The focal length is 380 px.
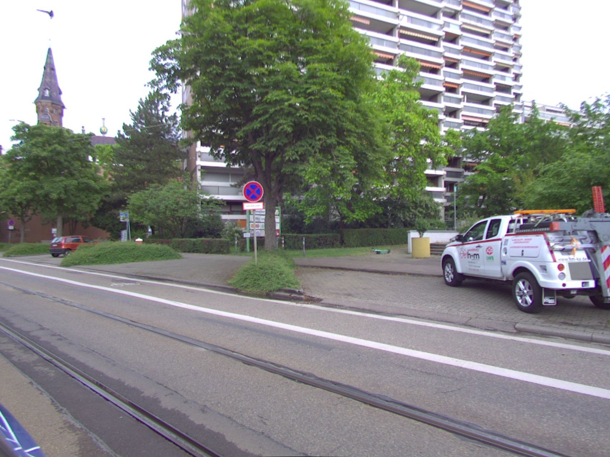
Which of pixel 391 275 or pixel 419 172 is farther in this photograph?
pixel 419 172

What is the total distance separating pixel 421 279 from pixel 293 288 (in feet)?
14.3

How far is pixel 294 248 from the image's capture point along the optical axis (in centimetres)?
2518

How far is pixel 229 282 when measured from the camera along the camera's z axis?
12.0 m

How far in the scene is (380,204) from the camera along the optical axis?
92.4 ft

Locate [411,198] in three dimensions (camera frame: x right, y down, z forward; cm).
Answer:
(713, -193, 2554)

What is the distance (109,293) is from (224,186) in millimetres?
23353

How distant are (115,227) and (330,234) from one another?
65.6ft

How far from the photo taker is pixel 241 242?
23453 millimetres

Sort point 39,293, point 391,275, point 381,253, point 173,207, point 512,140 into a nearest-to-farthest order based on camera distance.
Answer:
point 39,293
point 391,275
point 381,253
point 173,207
point 512,140

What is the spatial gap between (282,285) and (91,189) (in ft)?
97.7

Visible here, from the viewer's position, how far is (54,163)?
29833 millimetres

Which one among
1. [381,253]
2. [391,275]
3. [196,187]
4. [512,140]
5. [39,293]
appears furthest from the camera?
[512,140]

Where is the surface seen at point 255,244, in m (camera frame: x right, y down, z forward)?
(-3.11, 0.98, 23.83)

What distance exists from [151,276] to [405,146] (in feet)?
59.5

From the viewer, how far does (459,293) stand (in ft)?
30.2

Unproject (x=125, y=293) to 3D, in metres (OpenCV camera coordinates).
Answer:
(-4.78, 1.68, 10.11)

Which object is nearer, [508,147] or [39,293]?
[39,293]

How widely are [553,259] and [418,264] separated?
9.41 meters

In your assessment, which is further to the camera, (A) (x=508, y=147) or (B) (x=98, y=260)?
(A) (x=508, y=147)

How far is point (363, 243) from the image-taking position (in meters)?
26.8

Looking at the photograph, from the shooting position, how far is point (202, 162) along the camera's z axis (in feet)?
106

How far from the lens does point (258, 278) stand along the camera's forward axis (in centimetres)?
1049
